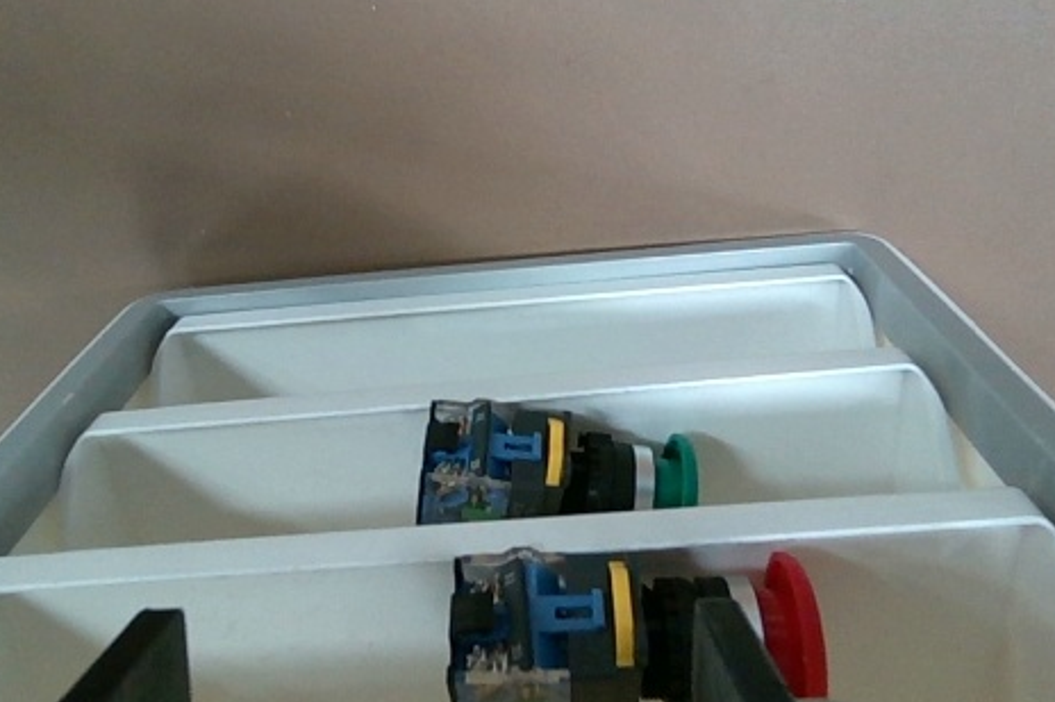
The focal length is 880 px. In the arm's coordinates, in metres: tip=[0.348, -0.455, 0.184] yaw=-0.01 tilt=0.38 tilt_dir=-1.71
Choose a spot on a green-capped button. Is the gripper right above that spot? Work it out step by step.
Green-capped button: at (551, 466)
Where the gripper would land: (445, 626)
Offset right in the image ≈ 0.020 m
Offset up in the image ≈ -0.020 m, after correcting for the viewing angle (in raw pixels, the point is above the landing spot)
Image right, in the arm's axes = (cos(yaw), sin(yaw)) = (cos(-0.01), sin(-0.01)) = (1.000, -0.010)
Image up, in the arm's axes = (-sin(yaw), cos(yaw)) = (0.010, 1.000)
Move = offset right × image right + offset up × image up = 0.020 × (1.000, -0.010) + (-0.020) × (0.010, 1.000) = (0.020, -0.020) m
Goal = tip + move = (0.348, -0.455) + (0.020, -0.020) = (0.368, -0.475) m
Length of the move = √(0.020² + (-0.020)²) = 0.028 m
Lined up (within 0.02 m)? 0.028 ≥ 0.02, so no
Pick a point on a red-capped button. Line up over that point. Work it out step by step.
Red-capped button: at (642, 650)
Where the gripper would land: (445, 626)
Offset right in the image ≈ 0.038 m
Offset up in the image ≈ -0.014 m
Image right, in the arm's axes = (cos(yaw), sin(yaw)) = (cos(-0.01), sin(-0.01)) = (1.000, -0.010)
Image up, in the arm's axes = (-sin(yaw), cos(yaw)) = (0.010, 1.000)
Move = offset right × image right + offset up × image up = 0.038 × (1.000, -0.010) + (-0.014) × (0.010, 1.000) = (0.038, -0.014) m
Goal = tip + move = (0.348, -0.455) + (0.038, -0.014) = (0.386, -0.469) m
Length of the move = √(0.038² + (-0.014)²) = 0.040 m
Lined up already (within 0.02 m)? 0.040 ≥ 0.02, so no
